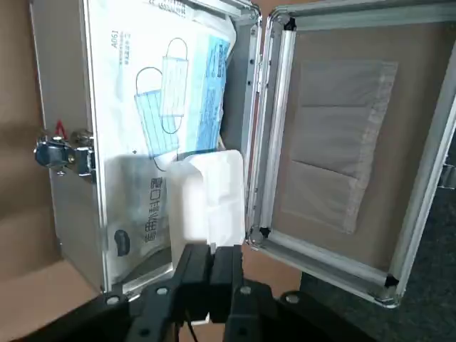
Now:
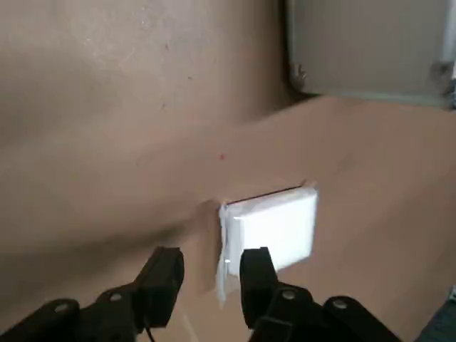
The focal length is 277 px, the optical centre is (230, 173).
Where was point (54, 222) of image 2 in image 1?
out of view
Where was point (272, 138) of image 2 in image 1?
[38, 288]
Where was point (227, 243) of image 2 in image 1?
out of view
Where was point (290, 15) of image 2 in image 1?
[53, 204]
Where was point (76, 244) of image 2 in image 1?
out of view
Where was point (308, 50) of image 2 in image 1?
[62, 233]
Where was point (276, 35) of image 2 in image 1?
[43, 214]
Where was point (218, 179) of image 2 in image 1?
out of view
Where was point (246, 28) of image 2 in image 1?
[7, 214]
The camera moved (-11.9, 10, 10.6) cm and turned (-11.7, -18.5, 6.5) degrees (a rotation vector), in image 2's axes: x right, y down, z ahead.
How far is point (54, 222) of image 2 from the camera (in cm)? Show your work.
Same point in image 1: out of view, so can't triangulate
Depth ≈ 16.4 cm
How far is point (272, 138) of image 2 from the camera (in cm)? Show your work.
Same point in image 1: (38, 288)
Lens distortion: small
Without the rotation = (38, 288) rotated by (11.7, 18.5, -6.5) degrees = (164, 227)
Disparity in x = 164 - 272 = -108 px
Pixels from centre = 164 - 230 = -66 px
Depth = (focal length · move right - pixels from centre · move ahead) / disparity = (277 · (-11.9) - (-66) · 10.6) / (-108) = (-3296.3 - (-699.6)) / (-108) = -2596.7 / (-108) = 24.0 cm
